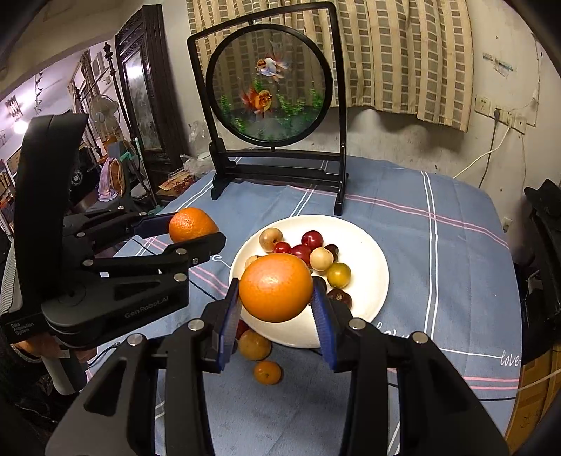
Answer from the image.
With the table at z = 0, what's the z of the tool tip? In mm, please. 196
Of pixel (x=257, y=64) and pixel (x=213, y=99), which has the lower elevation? pixel (x=213, y=99)
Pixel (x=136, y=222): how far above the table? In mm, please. 230
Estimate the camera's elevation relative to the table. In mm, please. 310
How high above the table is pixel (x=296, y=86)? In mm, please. 256
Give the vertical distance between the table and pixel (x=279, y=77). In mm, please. 281
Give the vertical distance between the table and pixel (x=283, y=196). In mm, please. 0
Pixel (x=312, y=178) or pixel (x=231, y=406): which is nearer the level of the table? pixel (x=231, y=406)
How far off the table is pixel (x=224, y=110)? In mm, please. 224
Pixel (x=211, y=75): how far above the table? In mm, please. 325
